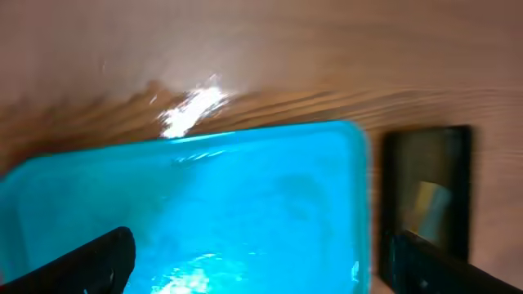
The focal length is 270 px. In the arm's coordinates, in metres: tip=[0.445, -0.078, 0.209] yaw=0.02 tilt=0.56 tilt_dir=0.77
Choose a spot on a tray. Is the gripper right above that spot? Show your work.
Tray: at (204, 203)
Going straight down, the gripper lands at: (180, 162)
Error right in the image ≈ 0.025 m
Error up in the image ≈ -0.049 m
Image right, in the arm's axes = (cos(yaw), sin(yaw)) = (cos(0.02), sin(0.02)) = (1.000, 0.020)
Image up, in the arm's axes = (-sin(yaw), cos(yaw)) = (-0.020, 1.000)
Move = error right * image right + error up * image up = 0.025 * (1.000, 0.020) + (-0.049) * (-0.020, 1.000) = (0.026, -0.049) m
Target = tip + move = (0.445, -0.078) + (0.026, -0.049) = (0.471, -0.127) m
Distance to move = sqrt(0.026^2 + (-0.049)^2) = 0.055 m
Lined up (within 0.02 m)? 0.055 >= 0.02, so no
